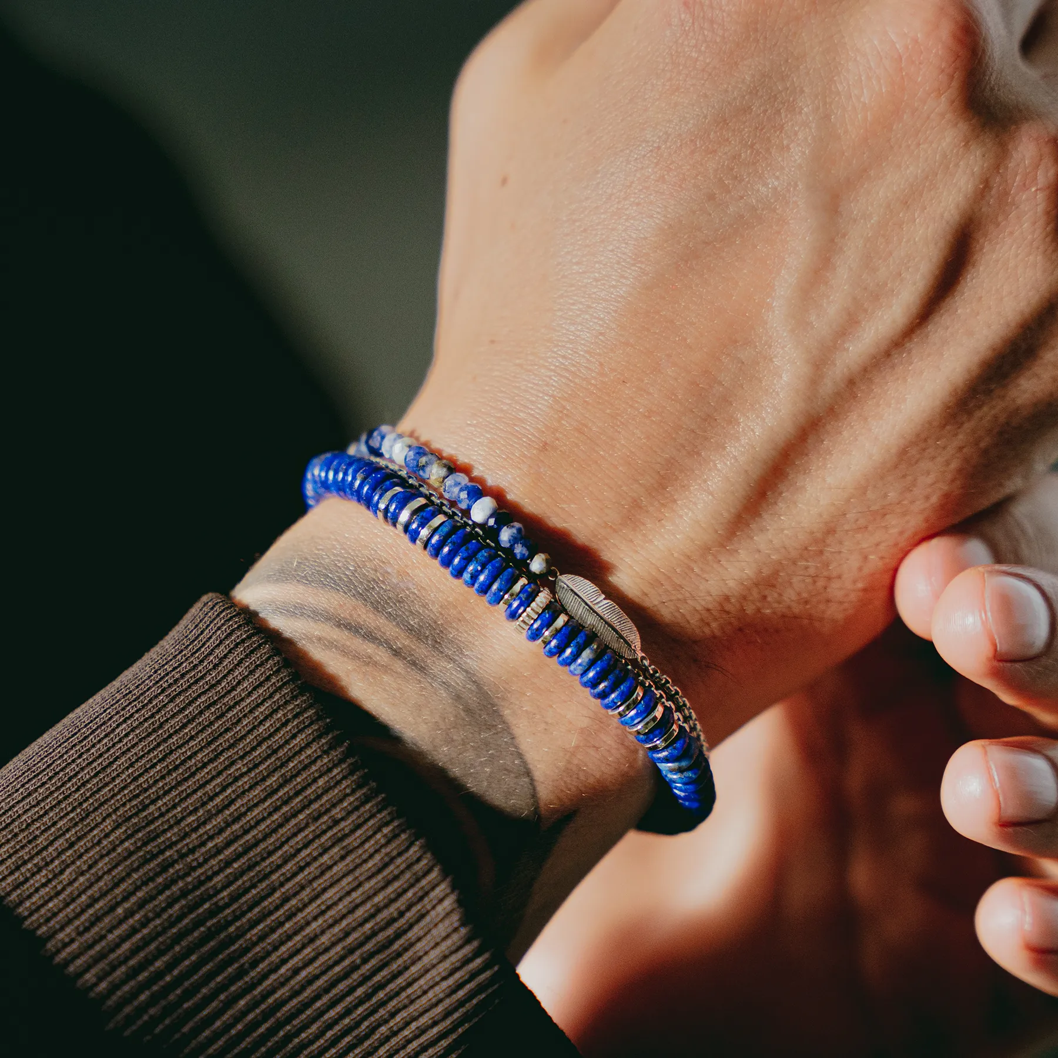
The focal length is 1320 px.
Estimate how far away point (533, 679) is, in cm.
18.5
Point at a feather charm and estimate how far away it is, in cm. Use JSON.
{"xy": [598, 613], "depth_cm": 17.7}
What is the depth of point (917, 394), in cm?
19.0
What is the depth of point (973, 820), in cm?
19.2
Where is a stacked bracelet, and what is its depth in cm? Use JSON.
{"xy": [523, 595], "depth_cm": 17.7}
